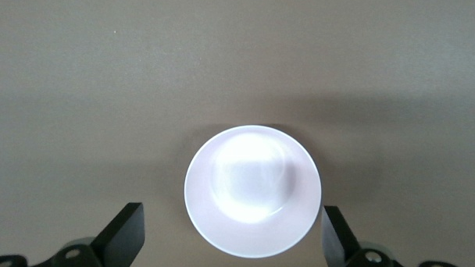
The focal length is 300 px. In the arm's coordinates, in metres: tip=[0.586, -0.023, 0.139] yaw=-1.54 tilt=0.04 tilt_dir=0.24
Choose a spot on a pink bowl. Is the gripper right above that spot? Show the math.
Pink bowl: pixel (251, 191)
Going straight down, the gripper lands at: (243, 164)
Error right in the image ~ 0.008 m
Error up in the image ~ -0.028 m
Image right, in the arm's axes = (cos(yaw), sin(yaw)) = (cos(-1.54), sin(-1.54)) = (0.031, -1.000)
Image up, in the arm's axes = (-sin(yaw), cos(yaw)) = (1.000, 0.031)
Move = error right * image right + error up * image up = 0.008 * (0.031, -1.000) + (-0.028) * (1.000, 0.031) = (-0.028, -0.009) m
New position = tip + move = (0.586, -0.023) + (-0.028, -0.009) = (0.558, -0.032) m
Distance to move = sqrt((-0.028)**2 + (-0.009)**2) = 0.029 m
Lined up (within 0.02 m)? 0.029 >= 0.02, so no
